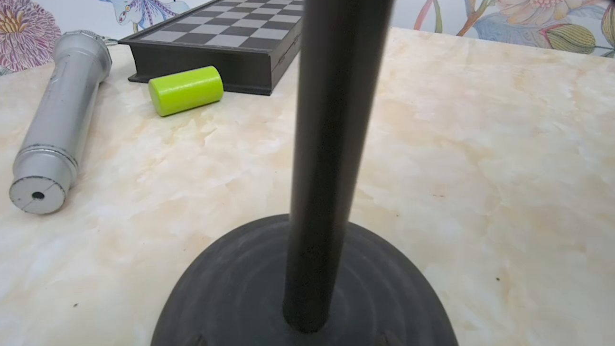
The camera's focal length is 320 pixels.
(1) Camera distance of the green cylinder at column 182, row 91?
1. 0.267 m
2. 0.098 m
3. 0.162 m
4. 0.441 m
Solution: 1. 0.267 m
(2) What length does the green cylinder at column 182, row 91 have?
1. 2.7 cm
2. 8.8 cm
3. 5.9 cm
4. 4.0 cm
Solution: 3. 5.9 cm
